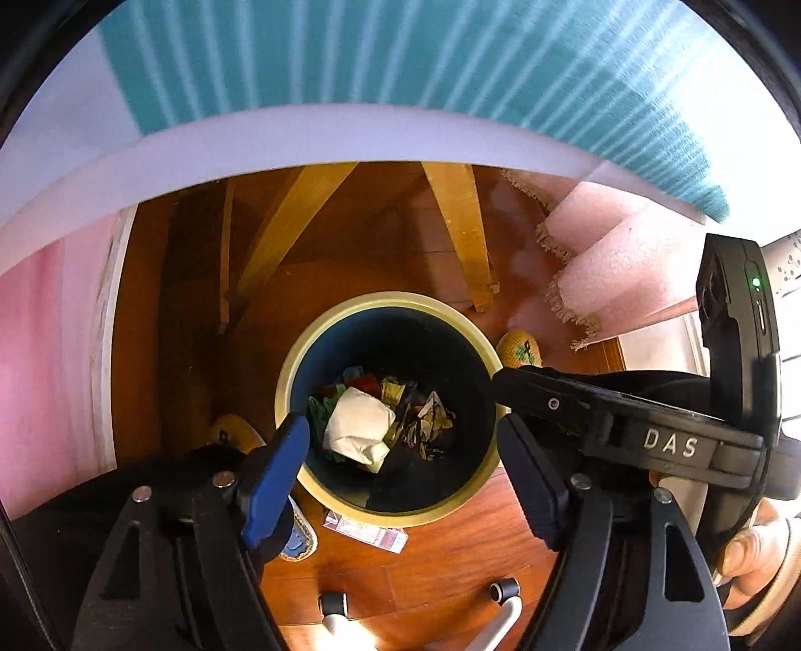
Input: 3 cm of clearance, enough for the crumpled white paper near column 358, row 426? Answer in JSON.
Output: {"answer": false}
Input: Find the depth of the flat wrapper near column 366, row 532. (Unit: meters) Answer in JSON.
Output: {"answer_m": 0.43}
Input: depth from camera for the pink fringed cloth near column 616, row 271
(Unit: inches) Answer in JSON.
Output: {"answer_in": 16}
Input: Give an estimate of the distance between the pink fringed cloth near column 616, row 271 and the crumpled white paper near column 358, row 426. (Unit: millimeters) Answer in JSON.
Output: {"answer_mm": 452}
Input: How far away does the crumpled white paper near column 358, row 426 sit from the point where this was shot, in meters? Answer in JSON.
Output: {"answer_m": 0.35}
